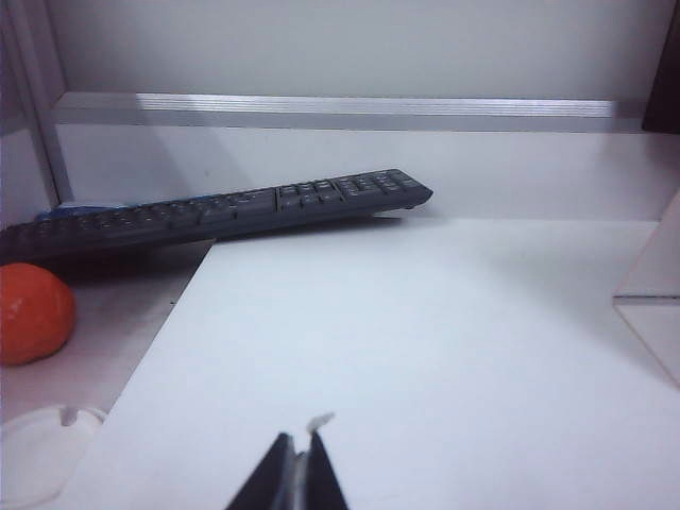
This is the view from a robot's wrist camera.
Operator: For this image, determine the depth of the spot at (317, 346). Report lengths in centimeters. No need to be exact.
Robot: Approx. 31 cm.
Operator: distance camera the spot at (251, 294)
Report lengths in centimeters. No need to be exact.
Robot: Approx. 36 cm.
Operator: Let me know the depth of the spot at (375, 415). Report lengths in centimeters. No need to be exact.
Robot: Approx. 26 cm.
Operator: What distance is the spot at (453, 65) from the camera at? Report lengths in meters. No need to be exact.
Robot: Approx. 0.54 m.
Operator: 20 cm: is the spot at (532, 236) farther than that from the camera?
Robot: Yes.
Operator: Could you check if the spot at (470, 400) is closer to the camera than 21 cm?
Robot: No.
